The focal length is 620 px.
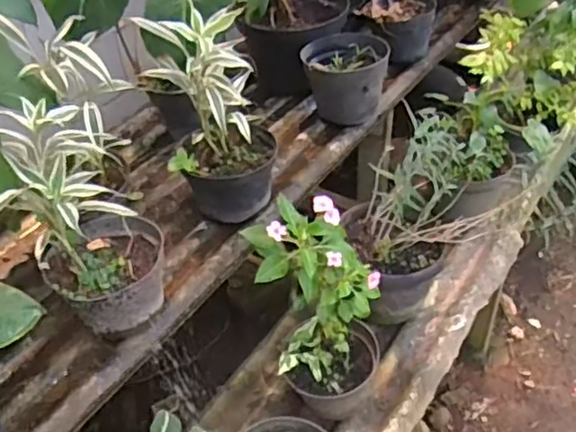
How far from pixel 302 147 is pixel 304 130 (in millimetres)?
55

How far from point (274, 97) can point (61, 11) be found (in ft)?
1.797

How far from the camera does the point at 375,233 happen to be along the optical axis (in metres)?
1.327

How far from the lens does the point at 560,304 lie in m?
1.972

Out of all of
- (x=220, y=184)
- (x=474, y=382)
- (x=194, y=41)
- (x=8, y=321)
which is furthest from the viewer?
(x=474, y=382)

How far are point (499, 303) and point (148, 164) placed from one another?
1227 millimetres

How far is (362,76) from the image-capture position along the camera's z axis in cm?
131.9

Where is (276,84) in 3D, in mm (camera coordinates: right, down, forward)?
(-27, -316, 1499)

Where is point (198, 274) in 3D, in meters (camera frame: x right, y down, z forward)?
(-0.155, 0.102, 1.088)

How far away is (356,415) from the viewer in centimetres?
117.4

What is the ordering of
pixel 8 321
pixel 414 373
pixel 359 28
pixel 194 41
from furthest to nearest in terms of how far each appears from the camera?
pixel 359 28 > pixel 414 373 > pixel 194 41 > pixel 8 321

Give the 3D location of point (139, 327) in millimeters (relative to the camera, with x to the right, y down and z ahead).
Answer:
(-237, 177, 1003)

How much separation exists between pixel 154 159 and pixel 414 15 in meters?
0.747

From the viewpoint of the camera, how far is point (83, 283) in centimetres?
92.6

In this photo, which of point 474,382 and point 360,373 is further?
point 474,382

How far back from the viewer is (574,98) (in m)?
1.645

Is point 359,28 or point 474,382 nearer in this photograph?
point 359,28

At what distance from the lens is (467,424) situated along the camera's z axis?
1.682 metres

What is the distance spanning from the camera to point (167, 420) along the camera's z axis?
2.948 feet

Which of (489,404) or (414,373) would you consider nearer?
(414,373)

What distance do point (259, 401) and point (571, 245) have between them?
4.670ft

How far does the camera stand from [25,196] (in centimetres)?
84.2

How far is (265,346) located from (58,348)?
1.492 ft
